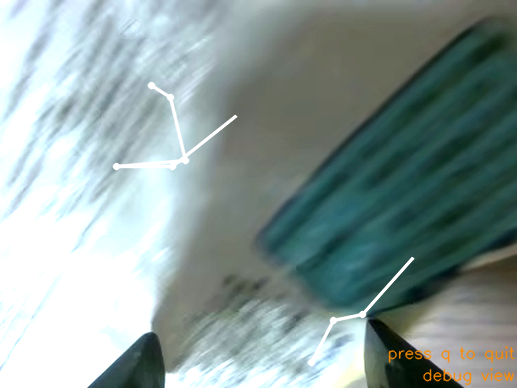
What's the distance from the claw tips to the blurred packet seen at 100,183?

Approximately 8.1 cm.

